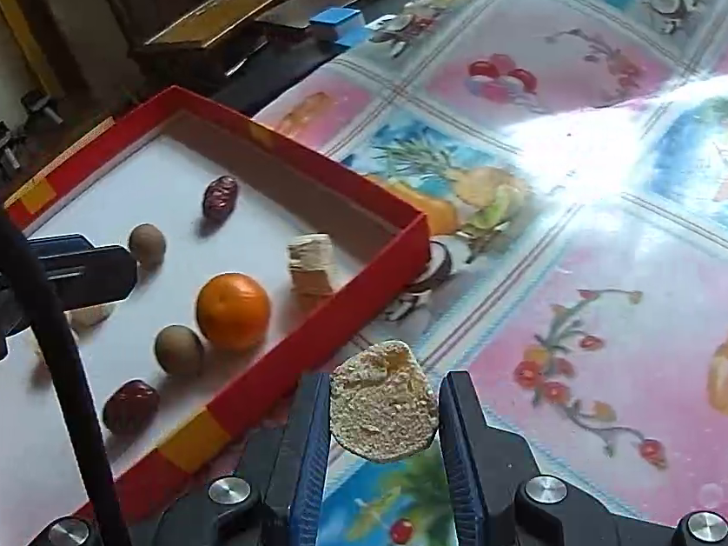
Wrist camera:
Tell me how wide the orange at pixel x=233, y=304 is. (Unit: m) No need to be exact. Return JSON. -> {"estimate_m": 0.03}
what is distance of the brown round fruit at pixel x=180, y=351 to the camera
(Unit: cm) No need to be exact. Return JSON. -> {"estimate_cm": 22}
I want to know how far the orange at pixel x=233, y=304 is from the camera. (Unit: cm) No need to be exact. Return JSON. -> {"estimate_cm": 22}
